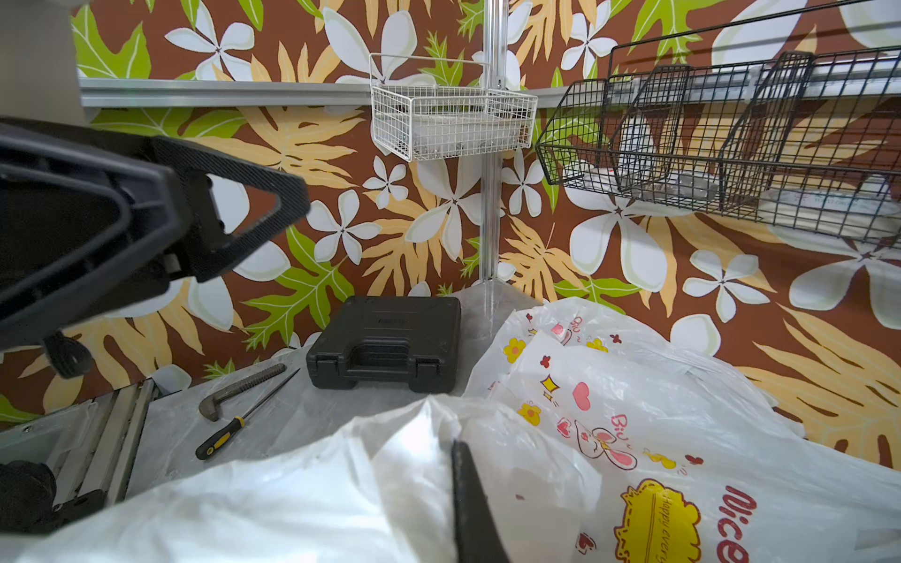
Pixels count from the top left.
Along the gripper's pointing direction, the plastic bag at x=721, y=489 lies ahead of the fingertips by 13.3 cm.
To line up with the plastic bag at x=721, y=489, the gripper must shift right.
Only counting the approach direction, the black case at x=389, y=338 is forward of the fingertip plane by 35.4 cm.
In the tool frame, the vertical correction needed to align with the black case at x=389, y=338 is 21.8 cm down.
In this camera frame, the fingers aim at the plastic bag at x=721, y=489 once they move down.
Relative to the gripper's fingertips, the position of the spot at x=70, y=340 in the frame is higher.
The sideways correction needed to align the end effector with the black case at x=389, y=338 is 9.8 cm left.
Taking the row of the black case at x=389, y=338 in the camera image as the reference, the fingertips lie below it.
